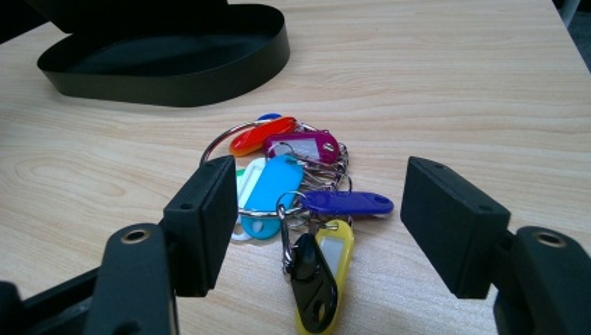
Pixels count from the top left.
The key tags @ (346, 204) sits 14.2 cm from the camera.
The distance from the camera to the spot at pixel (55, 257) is 17.0 cm.
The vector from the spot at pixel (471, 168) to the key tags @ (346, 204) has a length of 7.9 cm.
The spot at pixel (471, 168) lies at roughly 16.6 cm from the camera.
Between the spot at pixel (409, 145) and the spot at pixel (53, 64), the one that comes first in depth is the spot at pixel (409, 145).
